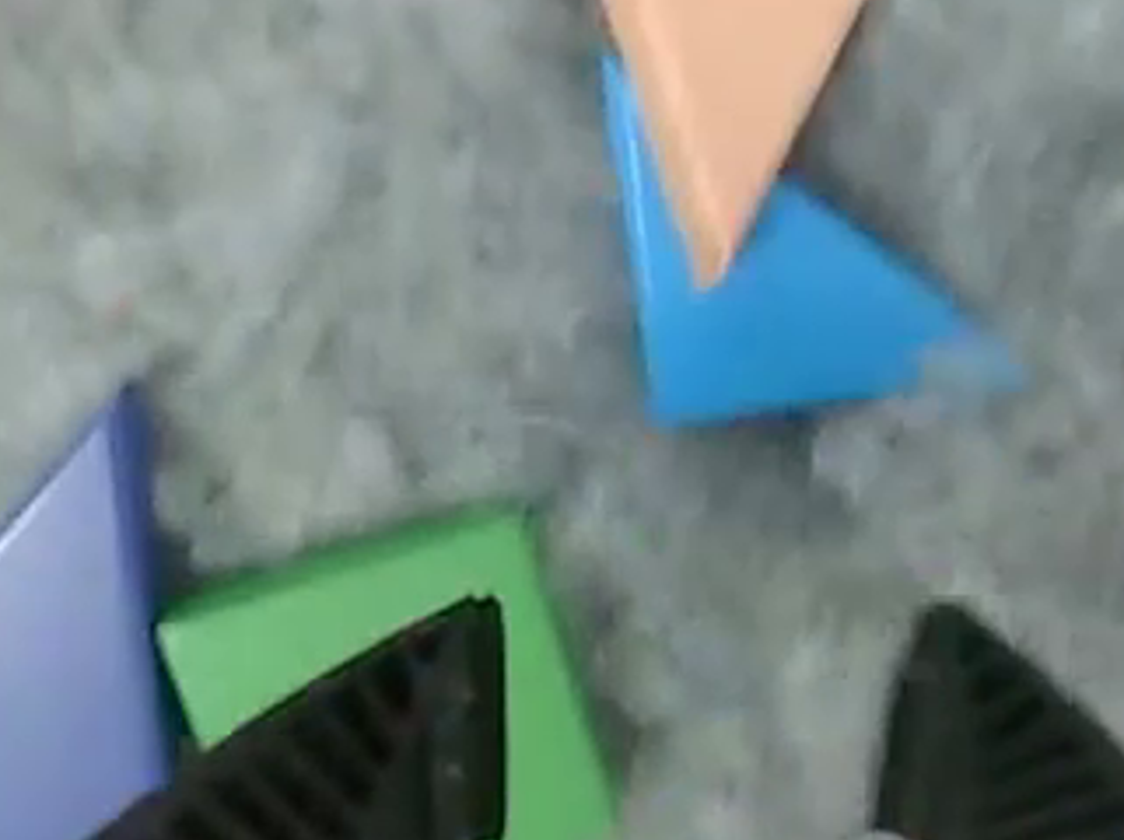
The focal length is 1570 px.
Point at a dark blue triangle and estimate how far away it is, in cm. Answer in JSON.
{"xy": [12, 729], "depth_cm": 15.0}
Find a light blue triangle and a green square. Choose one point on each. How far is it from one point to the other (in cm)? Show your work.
Light blue triangle: at (821, 320), depth: about 14.2 cm
Green square: at (253, 642), depth: about 14.7 cm
Gap in the image plane: about 6.0 cm
Depth gap = 14.7 - 14.2 = 0.5 cm
Distance = sqrt(gap in the image plane^2 + depth gap^2) = sqrt(6.0^2 + 0.5^2) = 6.0 cm
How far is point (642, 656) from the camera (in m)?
0.16
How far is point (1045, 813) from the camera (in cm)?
10.1
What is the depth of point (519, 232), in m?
0.15
